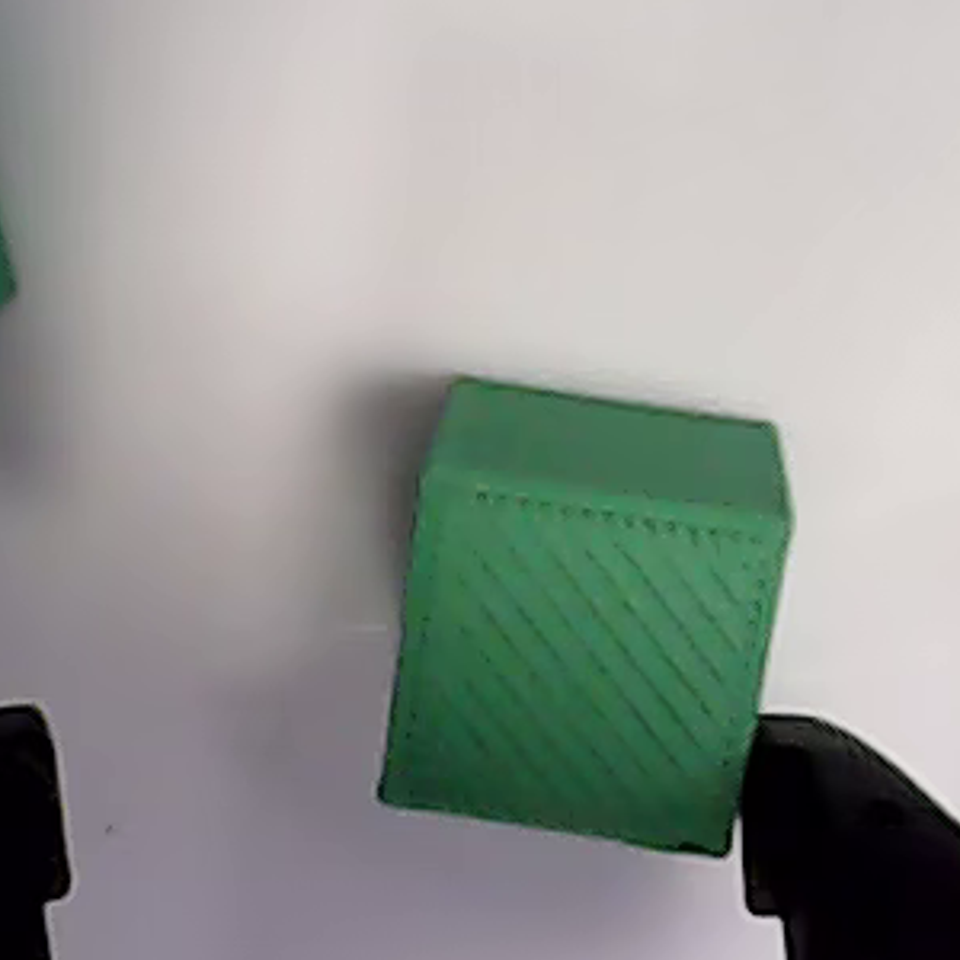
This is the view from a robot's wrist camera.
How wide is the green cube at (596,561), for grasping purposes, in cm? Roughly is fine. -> 2 cm
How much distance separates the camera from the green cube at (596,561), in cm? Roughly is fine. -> 9 cm
